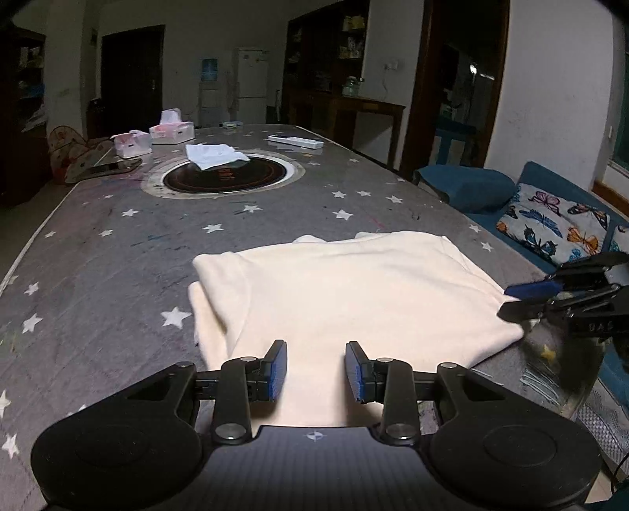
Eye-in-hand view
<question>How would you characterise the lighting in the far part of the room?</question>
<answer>The far part of the room is dimly lit.</answer>
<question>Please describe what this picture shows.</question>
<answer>A black robotic gripper is positioned before a folded cream cloth on a table with a grey star-patterned covering, with a blue sofa and other household furnishings in the background.</answer>
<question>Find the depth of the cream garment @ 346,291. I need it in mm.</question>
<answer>208 millimeters.</answer>
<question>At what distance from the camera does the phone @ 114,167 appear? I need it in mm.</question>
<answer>515 millimeters.</answer>
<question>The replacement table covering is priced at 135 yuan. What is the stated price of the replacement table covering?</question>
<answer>135 yuan</answer>
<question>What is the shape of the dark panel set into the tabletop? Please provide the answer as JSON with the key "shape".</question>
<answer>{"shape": "round"}</answer>
